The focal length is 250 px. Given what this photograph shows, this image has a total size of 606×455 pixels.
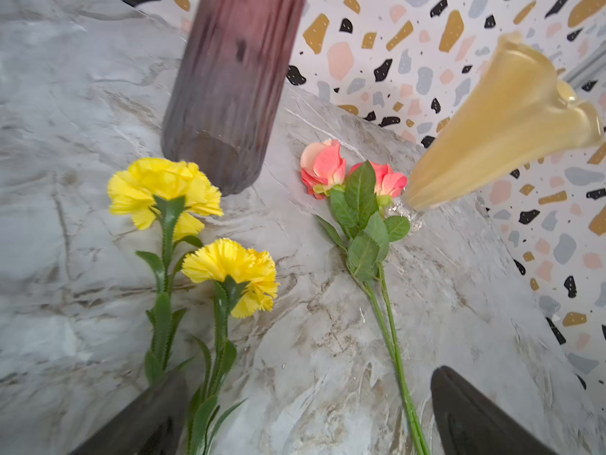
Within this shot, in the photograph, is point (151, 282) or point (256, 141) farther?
point (256, 141)

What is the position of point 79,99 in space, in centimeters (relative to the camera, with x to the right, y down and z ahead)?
(-21.4, -11.5, 25.3)

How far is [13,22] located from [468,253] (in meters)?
0.67

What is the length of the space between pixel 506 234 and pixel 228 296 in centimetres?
72.5

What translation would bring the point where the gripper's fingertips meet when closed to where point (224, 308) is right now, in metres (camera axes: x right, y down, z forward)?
(-0.061, 0.004, 0.098)

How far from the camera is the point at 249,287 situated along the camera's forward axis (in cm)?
20.5

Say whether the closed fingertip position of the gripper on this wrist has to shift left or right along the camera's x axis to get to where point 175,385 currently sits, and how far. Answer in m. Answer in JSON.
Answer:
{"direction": "left", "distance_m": 0.045}

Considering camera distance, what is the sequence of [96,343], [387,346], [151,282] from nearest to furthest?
[96,343], [151,282], [387,346]

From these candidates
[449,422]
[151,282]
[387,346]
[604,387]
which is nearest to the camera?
[449,422]

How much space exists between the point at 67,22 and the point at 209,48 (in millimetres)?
232

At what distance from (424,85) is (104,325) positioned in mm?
645

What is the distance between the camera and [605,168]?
0.51 m

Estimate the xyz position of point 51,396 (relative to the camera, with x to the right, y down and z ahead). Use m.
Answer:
(-0.146, 0.092, 0.147)

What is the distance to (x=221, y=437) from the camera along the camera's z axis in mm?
173

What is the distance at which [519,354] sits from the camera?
391 millimetres

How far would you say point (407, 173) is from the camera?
512mm

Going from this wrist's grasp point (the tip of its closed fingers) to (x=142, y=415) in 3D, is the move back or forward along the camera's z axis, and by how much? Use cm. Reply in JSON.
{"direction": "back", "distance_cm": 2.3}

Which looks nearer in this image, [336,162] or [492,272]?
[336,162]

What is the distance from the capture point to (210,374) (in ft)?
0.62

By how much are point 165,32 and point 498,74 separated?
1.358ft

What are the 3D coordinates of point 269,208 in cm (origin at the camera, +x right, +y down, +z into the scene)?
(-3.8, -2.0, 29.7)

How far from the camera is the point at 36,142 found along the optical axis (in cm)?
21.5

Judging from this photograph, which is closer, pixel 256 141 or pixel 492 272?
pixel 256 141

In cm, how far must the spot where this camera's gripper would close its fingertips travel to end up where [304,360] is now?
14.5

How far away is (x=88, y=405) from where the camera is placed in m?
0.15

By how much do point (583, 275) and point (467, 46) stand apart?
493 mm

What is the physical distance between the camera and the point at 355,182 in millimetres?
321
